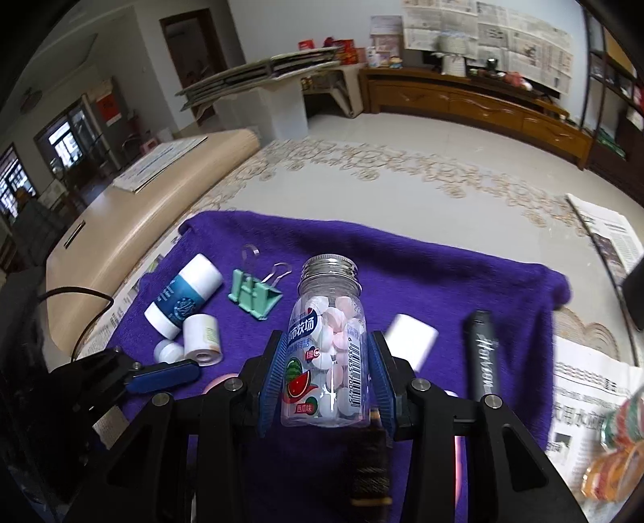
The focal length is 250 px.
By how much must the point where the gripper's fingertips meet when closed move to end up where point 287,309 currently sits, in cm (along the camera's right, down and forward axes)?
(-3.1, -1.0, 5.9)

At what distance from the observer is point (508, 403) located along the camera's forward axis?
0.11m

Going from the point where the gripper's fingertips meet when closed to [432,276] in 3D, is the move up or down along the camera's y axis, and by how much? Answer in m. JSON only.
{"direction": "up", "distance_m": 0.036}

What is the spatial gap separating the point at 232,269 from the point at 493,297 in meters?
0.22

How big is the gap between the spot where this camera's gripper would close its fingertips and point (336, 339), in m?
0.04

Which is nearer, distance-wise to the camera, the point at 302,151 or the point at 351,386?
the point at 351,386

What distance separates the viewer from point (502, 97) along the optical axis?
1030mm

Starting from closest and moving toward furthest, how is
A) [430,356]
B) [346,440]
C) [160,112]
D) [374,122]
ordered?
1. [346,440]
2. [430,356]
3. [374,122]
4. [160,112]

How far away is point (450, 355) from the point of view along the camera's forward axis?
0.14 meters

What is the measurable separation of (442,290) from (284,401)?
0.14m

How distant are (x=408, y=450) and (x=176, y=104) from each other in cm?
376.2

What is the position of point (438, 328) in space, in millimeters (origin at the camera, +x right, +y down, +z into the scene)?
(77, 37, 157)

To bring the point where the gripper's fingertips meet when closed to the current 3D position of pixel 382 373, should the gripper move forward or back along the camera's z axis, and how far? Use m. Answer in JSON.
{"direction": "back", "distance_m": 0.043}

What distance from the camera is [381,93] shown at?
4.765 ft

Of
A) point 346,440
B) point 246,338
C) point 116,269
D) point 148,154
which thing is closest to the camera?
point 346,440

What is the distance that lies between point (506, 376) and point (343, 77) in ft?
6.52

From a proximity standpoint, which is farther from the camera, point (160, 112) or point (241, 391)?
point (160, 112)

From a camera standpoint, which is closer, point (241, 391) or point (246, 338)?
point (241, 391)

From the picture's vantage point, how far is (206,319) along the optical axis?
0.17 m

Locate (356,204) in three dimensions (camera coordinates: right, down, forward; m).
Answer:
(0.032, -0.077, 0.262)

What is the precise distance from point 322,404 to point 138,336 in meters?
0.20

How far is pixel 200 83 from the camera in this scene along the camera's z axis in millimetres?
970

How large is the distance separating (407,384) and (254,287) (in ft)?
0.45

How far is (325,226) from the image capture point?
19.4 cm

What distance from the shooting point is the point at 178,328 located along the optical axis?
0.584 feet

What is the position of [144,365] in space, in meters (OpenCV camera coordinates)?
(-0.165, 0.081, 0.169)

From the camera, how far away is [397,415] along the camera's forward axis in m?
0.07
